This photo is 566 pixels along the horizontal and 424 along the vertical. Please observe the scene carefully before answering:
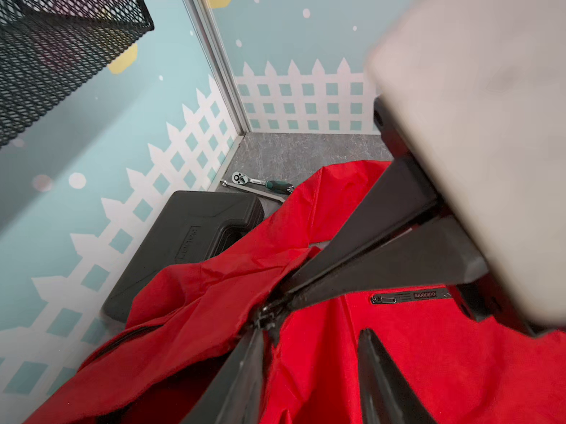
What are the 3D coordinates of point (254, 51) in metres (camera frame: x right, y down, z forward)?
(-0.065, -0.355, 0.573)

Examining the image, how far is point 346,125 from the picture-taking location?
2.115 ft

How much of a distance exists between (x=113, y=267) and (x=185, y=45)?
0.433 meters

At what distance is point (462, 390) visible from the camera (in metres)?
0.274

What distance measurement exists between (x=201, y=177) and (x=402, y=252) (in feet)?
1.934

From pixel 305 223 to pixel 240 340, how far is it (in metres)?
0.359

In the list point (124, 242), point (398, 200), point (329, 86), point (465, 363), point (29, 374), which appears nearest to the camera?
point (398, 200)

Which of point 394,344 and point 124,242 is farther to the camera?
point 124,242

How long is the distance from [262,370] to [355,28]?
0.578 metres

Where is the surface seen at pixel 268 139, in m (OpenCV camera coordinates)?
(-0.036, -0.188, 0.673)

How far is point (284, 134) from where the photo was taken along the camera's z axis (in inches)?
26.15

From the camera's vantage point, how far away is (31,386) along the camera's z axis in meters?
0.345

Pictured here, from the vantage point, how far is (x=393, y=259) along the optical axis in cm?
8.7

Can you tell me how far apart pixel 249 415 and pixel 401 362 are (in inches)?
12.13

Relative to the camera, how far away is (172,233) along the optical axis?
1.521 ft

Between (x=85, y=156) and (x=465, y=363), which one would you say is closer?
(x=465, y=363)

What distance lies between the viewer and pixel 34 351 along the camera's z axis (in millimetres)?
346

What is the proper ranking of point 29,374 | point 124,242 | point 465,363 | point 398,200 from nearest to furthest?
point 398,200, point 465,363, point 29,374, point 124,242

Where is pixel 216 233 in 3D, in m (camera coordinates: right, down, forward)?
(-0.113, 0.035, 0.439)

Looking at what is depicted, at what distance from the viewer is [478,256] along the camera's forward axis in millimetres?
66

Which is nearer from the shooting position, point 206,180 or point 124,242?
point 124,242

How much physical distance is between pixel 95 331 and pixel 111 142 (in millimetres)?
277

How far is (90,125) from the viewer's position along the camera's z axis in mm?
383
